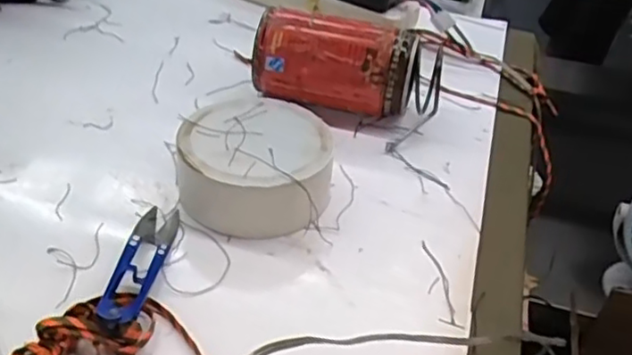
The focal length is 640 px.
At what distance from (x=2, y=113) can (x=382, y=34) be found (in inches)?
10.57

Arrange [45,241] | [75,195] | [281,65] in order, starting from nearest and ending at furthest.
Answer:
[45,241] → [75,195] → [281,65]

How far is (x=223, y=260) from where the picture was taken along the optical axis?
0.35m

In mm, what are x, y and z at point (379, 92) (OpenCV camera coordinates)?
(44, -59, 448)

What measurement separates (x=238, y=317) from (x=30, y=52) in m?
0.33

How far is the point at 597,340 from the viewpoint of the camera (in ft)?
3.21

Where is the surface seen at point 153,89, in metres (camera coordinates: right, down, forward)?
(-0.124, -0.067, 0.489)

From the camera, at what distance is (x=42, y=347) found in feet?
0.92

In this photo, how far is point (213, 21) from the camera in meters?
0.59

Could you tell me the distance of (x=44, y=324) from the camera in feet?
0.92

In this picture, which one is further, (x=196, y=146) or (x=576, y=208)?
(x=576, y=208)

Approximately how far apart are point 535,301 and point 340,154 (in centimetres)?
66.3

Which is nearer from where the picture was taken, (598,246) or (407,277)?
(407,277)

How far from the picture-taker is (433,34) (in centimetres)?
57.8

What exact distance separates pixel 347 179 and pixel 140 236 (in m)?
0.14

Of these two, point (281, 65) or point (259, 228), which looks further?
point (281, 65)

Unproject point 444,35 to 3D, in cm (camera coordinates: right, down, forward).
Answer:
(11.5, -12.7, 57.4)

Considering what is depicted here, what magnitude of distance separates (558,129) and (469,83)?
41.84 inches

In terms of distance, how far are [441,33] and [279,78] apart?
7.40 inches

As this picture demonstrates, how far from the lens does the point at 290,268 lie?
34.9 cm

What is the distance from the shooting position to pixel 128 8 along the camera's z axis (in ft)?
1.98

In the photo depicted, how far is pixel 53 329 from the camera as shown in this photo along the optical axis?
28.4 centimetres

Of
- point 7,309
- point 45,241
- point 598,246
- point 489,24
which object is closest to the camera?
point 7,309
